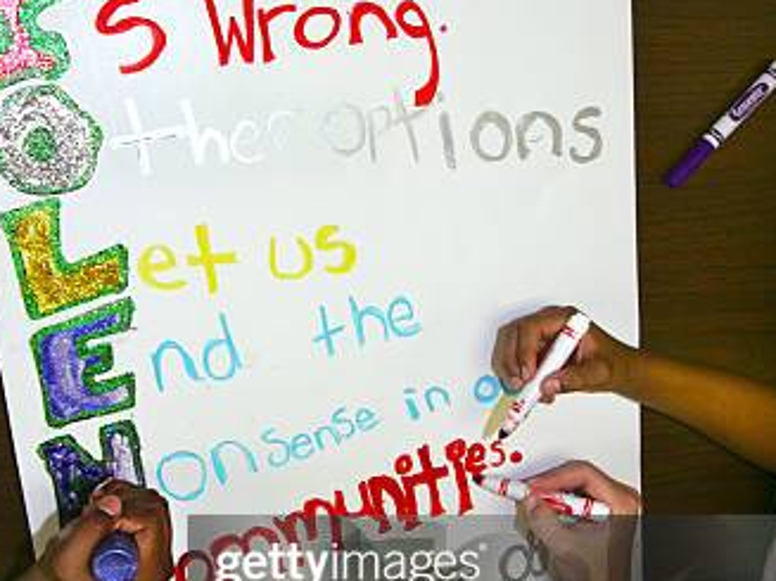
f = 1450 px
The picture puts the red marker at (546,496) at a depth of 1.214 m.
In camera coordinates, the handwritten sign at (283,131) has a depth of 1.109 m.
